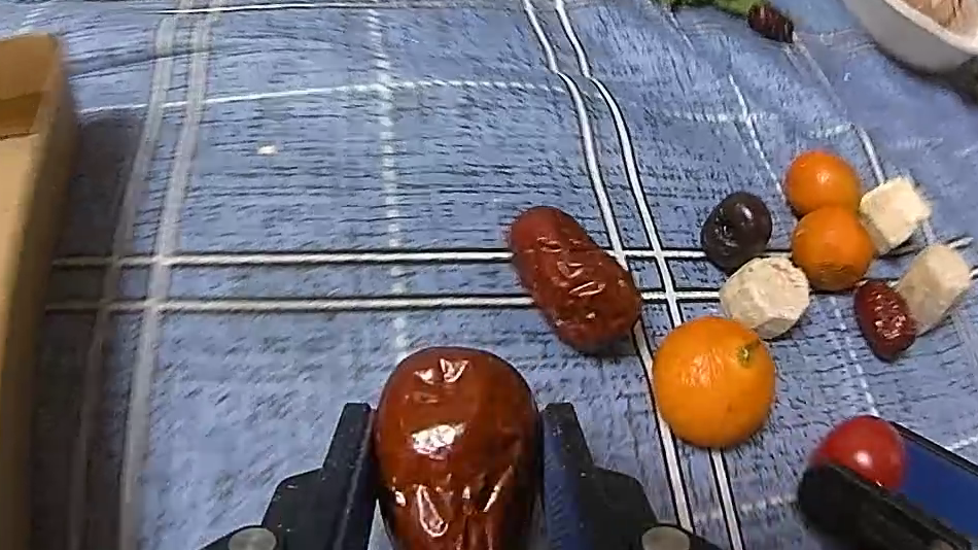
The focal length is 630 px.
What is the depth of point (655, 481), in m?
0.156
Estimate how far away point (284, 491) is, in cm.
9.1
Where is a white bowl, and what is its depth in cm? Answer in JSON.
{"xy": [905, 35], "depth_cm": 30.3}
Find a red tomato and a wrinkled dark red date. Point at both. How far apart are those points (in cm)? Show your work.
Red tomato: at (865, 444), depth ≈ 14.1 cm
Wrinkled dark red date: at (585, 295), depth ≈ 16.2 cm
Difference in the image plane ≈ 8.8 cm
Depth difference = 16.2 − 14.1 = 2.1 cm
Straight-line distance = √(difference in the image plane² + depth difference²) = √(8.8² + 2.1²) = 9.0 cm
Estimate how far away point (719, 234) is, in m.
0.195
